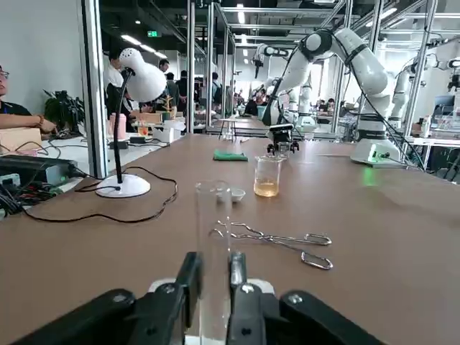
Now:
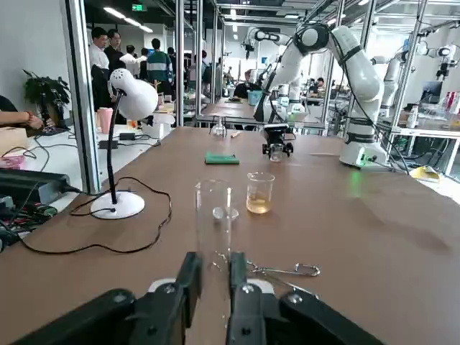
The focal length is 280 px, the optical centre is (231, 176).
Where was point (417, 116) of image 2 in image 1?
[430, 126]
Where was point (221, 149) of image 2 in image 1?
[230, 149]
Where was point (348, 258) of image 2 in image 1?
[362, 232]
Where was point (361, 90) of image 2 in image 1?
[369, 84]
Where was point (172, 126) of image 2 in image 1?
[182, 132]
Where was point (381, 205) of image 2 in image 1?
[396, 192]
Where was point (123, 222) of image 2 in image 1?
[127, 200]
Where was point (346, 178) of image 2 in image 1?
[358, 173]
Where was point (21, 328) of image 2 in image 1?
[14, 276]
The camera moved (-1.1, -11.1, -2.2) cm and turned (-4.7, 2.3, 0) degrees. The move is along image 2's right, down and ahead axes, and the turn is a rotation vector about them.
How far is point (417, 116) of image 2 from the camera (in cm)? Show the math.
Same point in image 1: (430, 126)
Lens distortion: small
Corrected for the turn = (430, 126) rotated by (4.7, -2.3, 0) degrees = (417, 104)
Shift in y = 104 − 116 = -12 px
Pixels from centre = 104 − 176 = -72 px
Depth = (focal length × move down − pixels from centre × move ahead) ÷ shift = (280 × (-11.1) − (-72) × (-2.2)) ÷ (-12) = (-3108 − 158.4) ÷ (-12) = -3266.4 ÷ (-12) = 272.2 cm
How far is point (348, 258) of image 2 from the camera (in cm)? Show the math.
Same point in image 1: (362, 232)
Lens distortion: small
Corrected for the turn = (362, 232) rotated by (4.7, -2.3, 0) degrees = (347, 208)
Shift in y = 208 − 258 = -50 px
Pixels from centre = 208 − 176 = 32 px
Depth = (focal length × move down − pixels from centre × move ahead) ÷ shift = (280 × (-11.1) − 32 × (-2.2)) ÷ (-50) = (-3108 − (-70.4)) ÷ (-50) = -3037.6 ÷ (-50) = 60.8 cm
